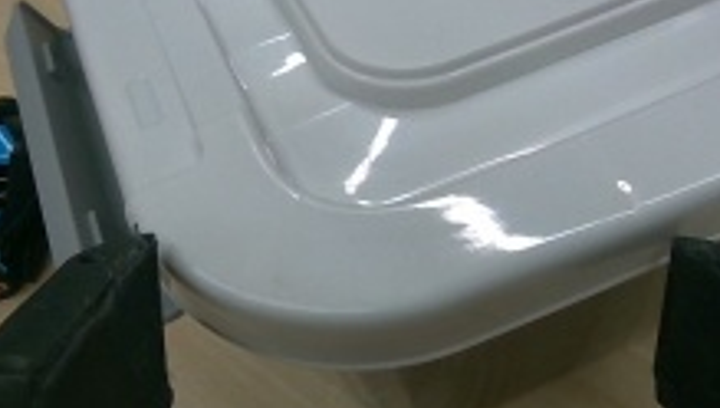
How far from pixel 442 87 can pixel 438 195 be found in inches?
0.87

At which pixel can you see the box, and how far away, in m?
(570,83), 0.116 m

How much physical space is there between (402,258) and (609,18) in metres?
0.056

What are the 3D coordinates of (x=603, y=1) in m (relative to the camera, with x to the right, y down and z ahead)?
(0.042, -0.034, 0.124)

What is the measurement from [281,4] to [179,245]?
0.205 ft

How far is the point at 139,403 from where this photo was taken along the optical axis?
0.279 ft

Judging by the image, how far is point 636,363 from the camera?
0.715ft

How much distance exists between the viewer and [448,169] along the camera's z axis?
0.354ft

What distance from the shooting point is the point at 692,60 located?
0.114 meters

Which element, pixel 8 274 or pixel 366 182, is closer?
pixel 366 182

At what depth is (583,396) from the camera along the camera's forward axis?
21.4cm

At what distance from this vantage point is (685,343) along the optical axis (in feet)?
0.300

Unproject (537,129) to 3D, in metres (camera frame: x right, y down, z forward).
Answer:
(0.027, -0.011, 0.110)

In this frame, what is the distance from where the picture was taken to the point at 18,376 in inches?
2.49

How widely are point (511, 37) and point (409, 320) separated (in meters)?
0.054

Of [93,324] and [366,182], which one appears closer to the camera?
[93,324]

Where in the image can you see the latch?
(54, 133)

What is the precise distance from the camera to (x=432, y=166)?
11.0cm

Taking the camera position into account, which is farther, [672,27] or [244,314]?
[672,27]
